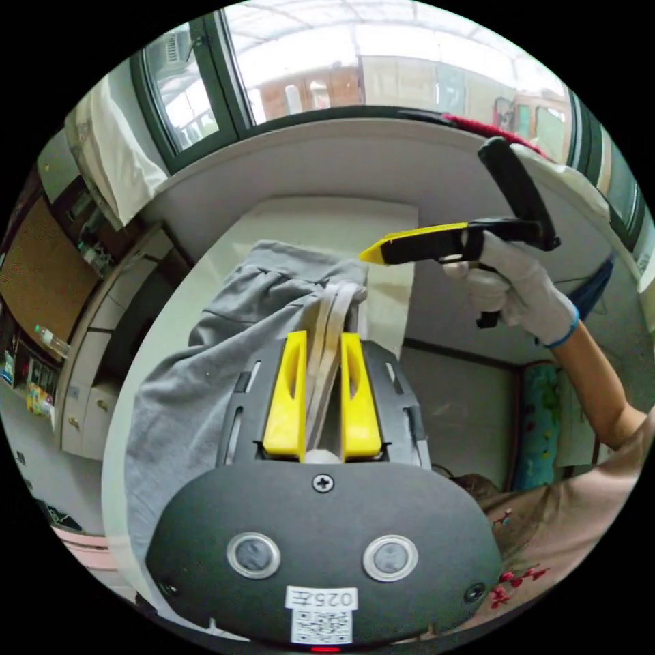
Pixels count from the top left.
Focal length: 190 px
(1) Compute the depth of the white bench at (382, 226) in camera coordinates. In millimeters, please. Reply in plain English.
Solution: Seen from the camera, the white bench at (382, 226) lies at a depth of 331 mm.
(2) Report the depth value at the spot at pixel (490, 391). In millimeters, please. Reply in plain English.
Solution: The estimated depth of the spot at pixel (490, 391) from the camera is 907 mm.
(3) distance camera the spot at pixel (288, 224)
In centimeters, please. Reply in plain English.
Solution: The z-distance from the camera to the spot at pixel (288, 224) is 37.5 cm.
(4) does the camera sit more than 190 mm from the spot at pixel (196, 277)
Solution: Yes
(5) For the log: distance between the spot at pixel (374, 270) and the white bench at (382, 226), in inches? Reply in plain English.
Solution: As the crow flies, the spot at pixel (374, 270) to the white bench at (382, 226) is 5.3 in.
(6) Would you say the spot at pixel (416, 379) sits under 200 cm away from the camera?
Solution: Yes
